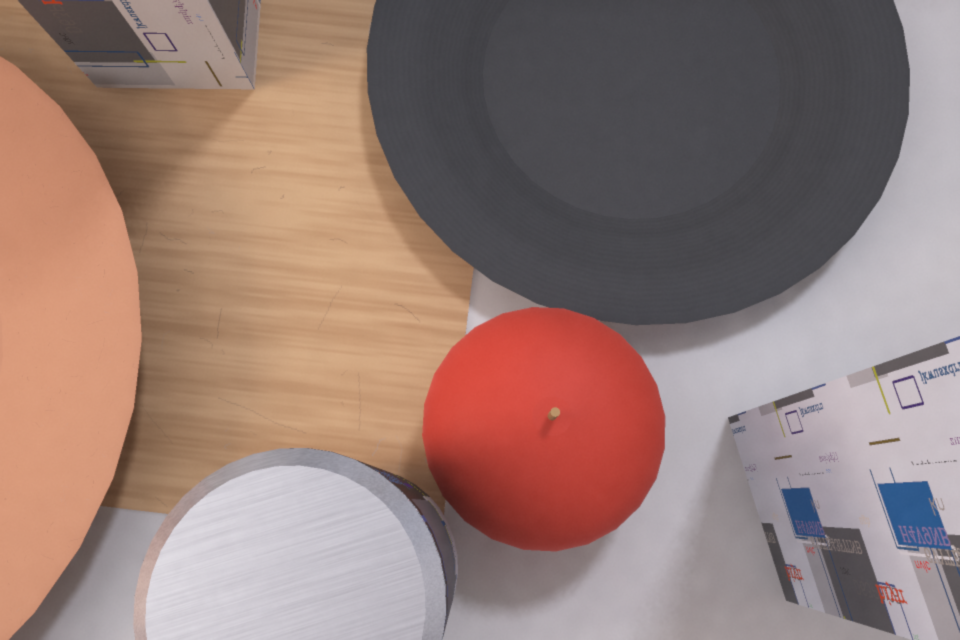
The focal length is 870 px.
Who is nearer to the camera, point [502, 447] or point [370, 585]?
point [370, 585]
Who is nearer to the camera, point [427, 624] or point [832, 50]?
point [427, 624]
Point [427, 624] is how far from point [734, 277]? Give it in centimeters. Roughly is fine. Just the number.
18
